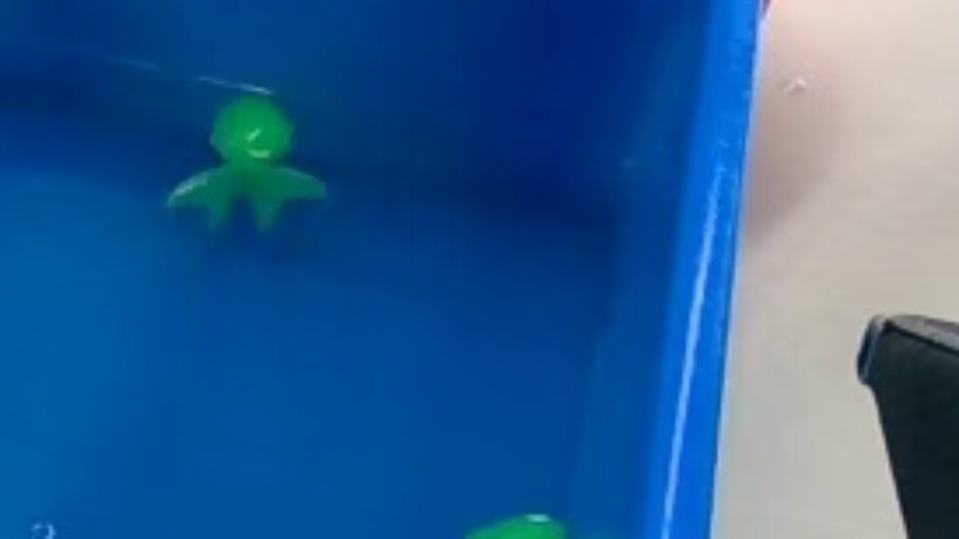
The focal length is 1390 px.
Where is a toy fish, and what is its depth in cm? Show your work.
Location: (250, 134)
Edges: (182, 206), (293, 139)
Span in the image = sqrt((293 - 182)^2 + (206 - 139)^2) = 130 px
True span: about 3.0 cm
Depth = focal length * true span / span in the image = 1390 * 3.0 / 130 = 32.1 cm
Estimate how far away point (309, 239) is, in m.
0.32
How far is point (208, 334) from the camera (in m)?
0.30
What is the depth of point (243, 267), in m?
0.31
